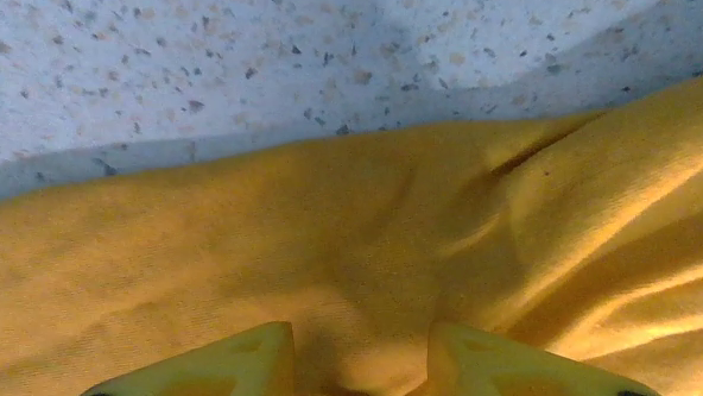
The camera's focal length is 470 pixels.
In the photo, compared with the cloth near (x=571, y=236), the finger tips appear lower.
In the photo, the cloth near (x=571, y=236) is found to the right of the gripper.
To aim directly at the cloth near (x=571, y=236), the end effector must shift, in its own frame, up.
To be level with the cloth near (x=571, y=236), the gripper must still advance 0.3 inches.
